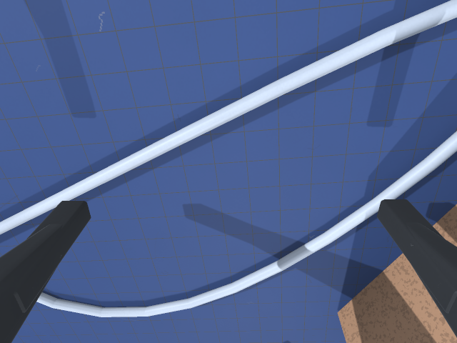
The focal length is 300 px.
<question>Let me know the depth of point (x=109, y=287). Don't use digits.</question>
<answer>one hundred sixty-six millimetres</answer>
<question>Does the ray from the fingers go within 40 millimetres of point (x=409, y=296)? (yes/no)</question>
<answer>no</answer>
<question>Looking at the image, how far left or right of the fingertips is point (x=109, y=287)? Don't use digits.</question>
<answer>left by sixty-eight millimetres</answer>
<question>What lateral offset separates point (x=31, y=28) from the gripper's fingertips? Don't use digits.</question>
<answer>left by sixty-seven millimetres</answer>
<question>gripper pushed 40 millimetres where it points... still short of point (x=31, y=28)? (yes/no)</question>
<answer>no</answer>
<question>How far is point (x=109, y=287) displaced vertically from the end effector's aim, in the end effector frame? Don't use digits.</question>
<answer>down by seventy-four millimetres</answer>
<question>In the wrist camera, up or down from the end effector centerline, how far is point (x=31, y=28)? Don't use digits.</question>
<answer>up by fifty-five millimetres</answer>
